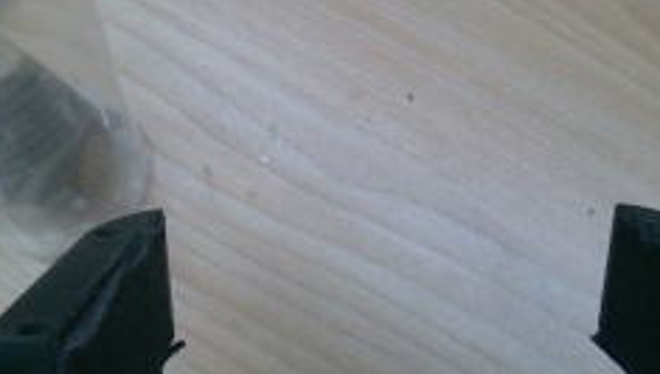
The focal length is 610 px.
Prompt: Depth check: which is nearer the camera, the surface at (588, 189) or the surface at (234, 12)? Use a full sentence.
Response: Of the surface at (234, 12) and the surface at (588, 189), the one nearer the lens is the surface at (588, 189).

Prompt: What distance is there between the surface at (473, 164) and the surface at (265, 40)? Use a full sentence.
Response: A straight line from the surface at (473, 164) to the surface at (265, 40) would be 7.9cm long.

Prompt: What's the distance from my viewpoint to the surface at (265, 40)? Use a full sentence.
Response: The surface at (265, 40) sits 20.4cm from the camera.

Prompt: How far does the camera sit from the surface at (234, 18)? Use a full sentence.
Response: The range from the camera to the surface at (234, 18) is 20.8cm.

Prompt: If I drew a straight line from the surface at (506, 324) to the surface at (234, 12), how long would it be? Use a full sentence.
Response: Going straight from the surface at (506, 324) to the surface at (234, 12) covers 13.3cm.

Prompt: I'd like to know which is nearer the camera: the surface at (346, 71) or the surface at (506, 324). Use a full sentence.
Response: Comparing the surface at (346, 71) with the surface at (506, 324), the nearer to the camera is the surface at (506, 324).

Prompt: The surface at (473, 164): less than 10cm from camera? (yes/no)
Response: no

